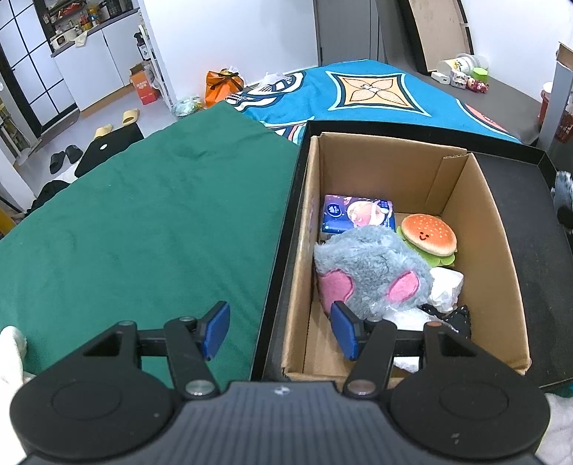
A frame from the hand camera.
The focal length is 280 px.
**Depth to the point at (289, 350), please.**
Roughly 5.2 in

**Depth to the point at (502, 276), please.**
Roughly 5.9 in

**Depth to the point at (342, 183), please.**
Roughly 10.8 in

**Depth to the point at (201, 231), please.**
Roughly 12.9 in

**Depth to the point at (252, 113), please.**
Roughly 19.0 in

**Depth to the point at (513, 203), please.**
Roughly 11.3 in

